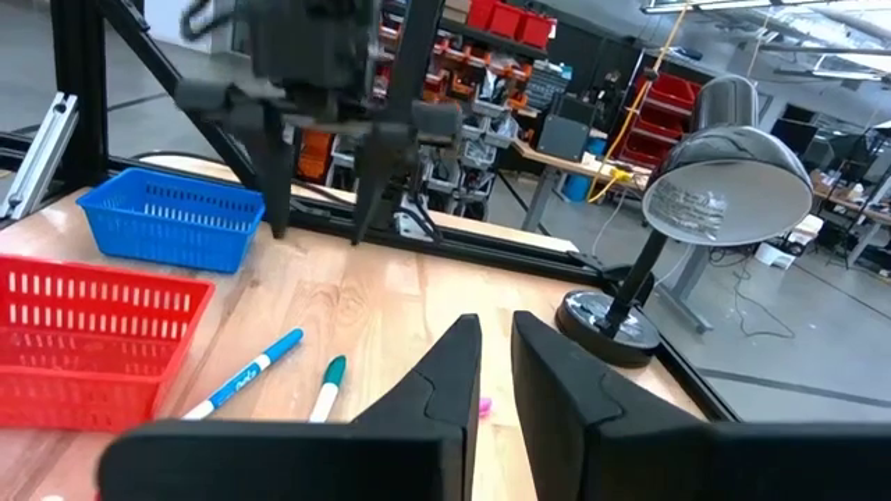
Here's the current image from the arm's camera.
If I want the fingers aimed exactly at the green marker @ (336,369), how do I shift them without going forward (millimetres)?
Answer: Left 104 millimeters / down 167 millimeters.
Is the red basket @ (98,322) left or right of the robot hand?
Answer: Left.
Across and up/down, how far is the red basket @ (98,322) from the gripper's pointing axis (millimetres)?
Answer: Left 277 millimeters / down 113 millimeters.
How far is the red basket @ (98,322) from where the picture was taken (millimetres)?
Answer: Around 337 millimeters.
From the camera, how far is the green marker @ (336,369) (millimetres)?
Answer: Around 373 millimeters.
